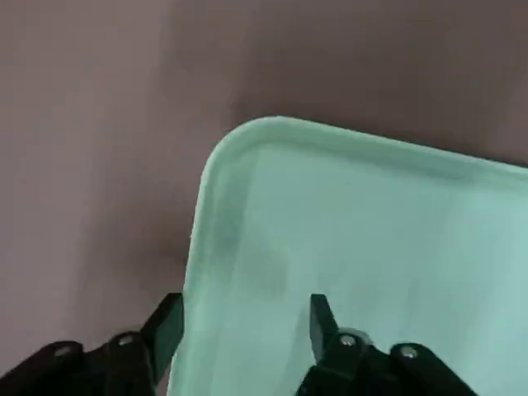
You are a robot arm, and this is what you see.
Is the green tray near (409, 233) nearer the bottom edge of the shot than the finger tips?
no

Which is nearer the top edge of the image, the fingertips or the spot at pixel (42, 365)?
the fingertips

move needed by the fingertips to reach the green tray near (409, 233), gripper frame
right: 83 mm; up: 33 mm; forward: 15 mm

